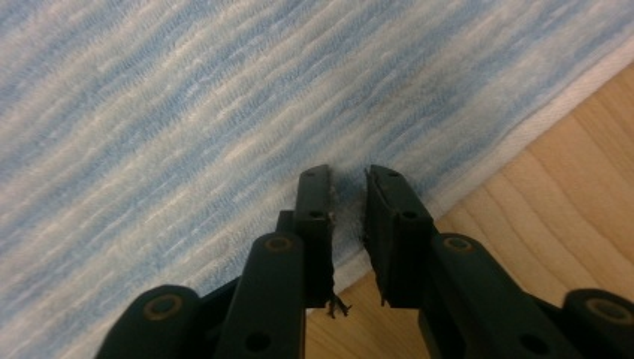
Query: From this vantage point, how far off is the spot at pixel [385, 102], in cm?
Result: 11.3 cm
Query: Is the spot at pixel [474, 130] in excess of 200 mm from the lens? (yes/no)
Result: No
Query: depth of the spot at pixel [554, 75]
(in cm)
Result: 11.2 cm
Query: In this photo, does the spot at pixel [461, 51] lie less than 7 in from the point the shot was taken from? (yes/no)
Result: Yes
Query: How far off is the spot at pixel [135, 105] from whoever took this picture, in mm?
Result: 113 mm
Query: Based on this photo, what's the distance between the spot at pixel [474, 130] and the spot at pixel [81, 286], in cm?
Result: 15.1 cm
